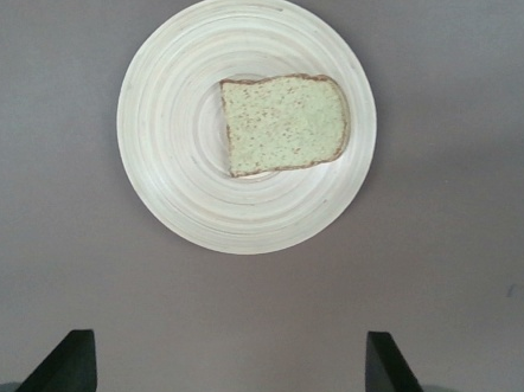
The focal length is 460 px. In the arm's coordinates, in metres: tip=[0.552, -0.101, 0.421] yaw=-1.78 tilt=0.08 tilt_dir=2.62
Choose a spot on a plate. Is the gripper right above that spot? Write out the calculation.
Plate: pixel (241, 37)
Spot straight below the gripper: (259, 180)
Offset right in the image ≈ -0.017 m
Offset up in the image ≈ 0.171 m
Image right, in the arm's axes = (cos(yaw), sin(yaw)) = (cos(-1.78), sin(-1.78)) = (-0.208, -0.978)
Image up, in the arm's axes = (-sin(yaw), cos(yaw)) = (0.978, -0.208)
Move = offset right × image right + offset up × image up = -0.017 × (-0.208, -0.978) + 0.171 × (0.978, -0.208) = (0.171, -0.019) m
New position = tip + move = (0.552, -0.101) + (0.171, -0.019) = (0.723, -0.120) m
Length of the move = √(0.171² + (-0.019)²) = 0.172 m
Lined up (within 0.02 m)? 0.172 ≥ 0.02, so no
